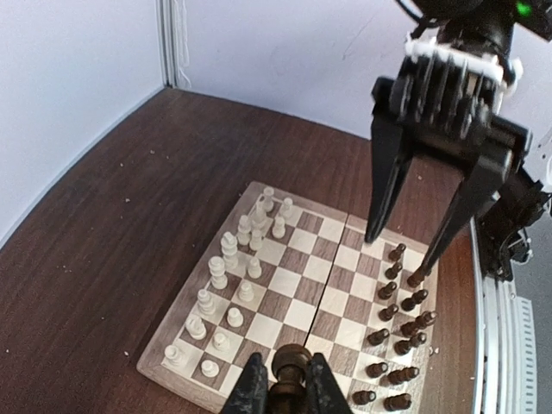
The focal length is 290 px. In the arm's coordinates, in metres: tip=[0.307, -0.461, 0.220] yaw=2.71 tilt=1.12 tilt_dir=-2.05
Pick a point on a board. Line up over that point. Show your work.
Board: pixel (316, 301)
Where the gripper would land: (284, 369)
Error right in the picture ≈ 0.051 m
Error up in the picture ≈ 0.105 m
Picture right, in the arm's axes = (cos(yaw), sin(yaw)) = (cos(2.71), sin(2.71)) = (-0.908, 0.418)
Picture up, in the arm's axes = (-sin(yaw), cos(yaw)) = (-0.418, -0.908)
Move = error right × picture right + error up × picture up = 0.051 × (-0.908, 0.418) + 0.105 × (-0.418, -0.908) = (-0.090, -0.074) m
Target = tip + move = (0.307, -0.461) + (-0.090, -0.074) = (0.217, -0.535) m
Distance to move = √((-0.090)² + (-0.074)²) = 0.117 m
Lined up before moving (within 0.02 m)? 0.117 ≥ 0.02, so no
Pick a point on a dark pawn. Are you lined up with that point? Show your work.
Dark pawn: pixel (385, 314)
Where the gripper would land: (284, 369)
Error right in the picture ≈ 0.127 m
Error up in the picture ≈ 0.087 m
Picture right, in the arm's axes = (cos(yaw), sin(yaw)) = (cos(2.71), sin(2.71)) = (-0.908, 0.418)
Picture up, in the arm's axes = (-sin(yaw), cos(yaw)) = (-0.418, -0.908)
Move = error right × picture right + error up × picture up = 0.127 × (-0.908, 0.418) + 0.087 × (-0.418, -0.908) = (-0.152, -0.026) m
Target = tip + move = (0.307, -0.461) + (-0.152, -0.026) = (0.155, -0.487) m
Distance to move = √((-0.152)² + (-0.026)²) = 0.154 m
Lined up (within 0.02 m)? 0.154 ≥ 0.02, so no
